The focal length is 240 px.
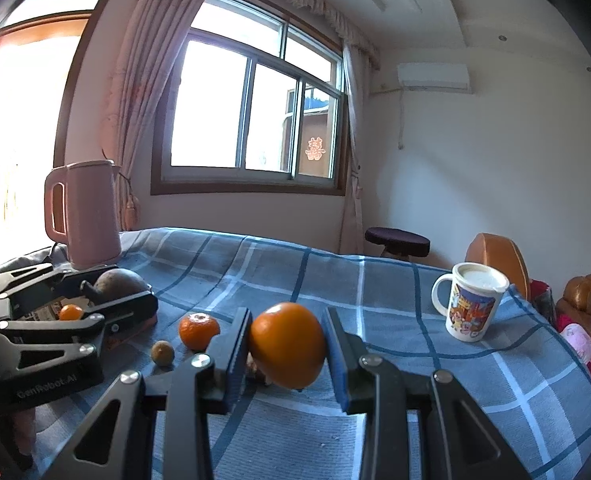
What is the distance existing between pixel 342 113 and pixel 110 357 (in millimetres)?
2604

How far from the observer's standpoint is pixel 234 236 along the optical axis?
49.3 centimetres

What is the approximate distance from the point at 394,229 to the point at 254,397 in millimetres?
2363

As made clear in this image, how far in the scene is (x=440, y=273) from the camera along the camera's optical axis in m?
0.39

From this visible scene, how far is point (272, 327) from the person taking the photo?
0.10 meters

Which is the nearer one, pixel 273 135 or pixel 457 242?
pixel 273 135

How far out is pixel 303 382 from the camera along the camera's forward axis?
0.09m

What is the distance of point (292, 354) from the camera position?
9.0 cm

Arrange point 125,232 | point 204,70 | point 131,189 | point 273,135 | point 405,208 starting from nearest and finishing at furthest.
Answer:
point 125,232 → point 131,189 → point 204,70 → point 273,135 → point 405,208

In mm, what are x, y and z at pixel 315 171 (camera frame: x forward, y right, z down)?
(2292, 193, -669)

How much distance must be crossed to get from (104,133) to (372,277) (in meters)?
1.22

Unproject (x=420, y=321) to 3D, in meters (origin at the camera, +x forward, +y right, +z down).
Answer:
(0.334, 0.200, 0.126)

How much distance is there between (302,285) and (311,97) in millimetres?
2123

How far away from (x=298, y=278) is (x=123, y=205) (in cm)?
97.3

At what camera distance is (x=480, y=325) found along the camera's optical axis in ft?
0.84

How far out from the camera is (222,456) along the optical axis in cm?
11.7

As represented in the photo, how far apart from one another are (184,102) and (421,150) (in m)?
2.17

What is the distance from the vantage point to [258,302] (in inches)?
13.72

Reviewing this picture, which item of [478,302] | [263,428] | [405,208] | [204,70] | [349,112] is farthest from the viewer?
[405,208]

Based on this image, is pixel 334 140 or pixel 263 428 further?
pixel 334 140

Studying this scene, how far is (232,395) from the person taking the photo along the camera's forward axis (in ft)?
0.22

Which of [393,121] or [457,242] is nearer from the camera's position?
[457,242]

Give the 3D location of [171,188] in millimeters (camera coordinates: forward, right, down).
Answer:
(1180, -667, -290)
